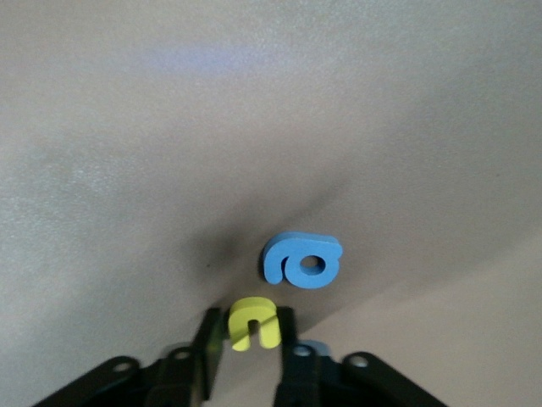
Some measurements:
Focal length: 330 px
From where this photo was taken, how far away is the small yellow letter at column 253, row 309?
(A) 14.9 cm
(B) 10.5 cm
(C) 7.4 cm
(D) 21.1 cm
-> A
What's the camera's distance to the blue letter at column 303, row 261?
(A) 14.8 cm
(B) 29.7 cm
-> A
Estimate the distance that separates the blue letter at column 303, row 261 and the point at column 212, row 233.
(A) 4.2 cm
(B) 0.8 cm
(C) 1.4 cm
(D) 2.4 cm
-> A
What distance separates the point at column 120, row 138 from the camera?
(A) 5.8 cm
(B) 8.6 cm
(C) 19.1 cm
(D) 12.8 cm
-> D
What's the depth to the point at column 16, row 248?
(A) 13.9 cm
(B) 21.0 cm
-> A
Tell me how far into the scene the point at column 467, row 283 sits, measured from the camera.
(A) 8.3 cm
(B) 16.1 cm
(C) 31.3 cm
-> B
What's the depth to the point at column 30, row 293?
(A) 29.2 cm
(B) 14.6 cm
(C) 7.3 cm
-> B
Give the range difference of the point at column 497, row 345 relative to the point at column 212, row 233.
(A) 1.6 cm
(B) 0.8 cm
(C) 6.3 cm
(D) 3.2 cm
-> D
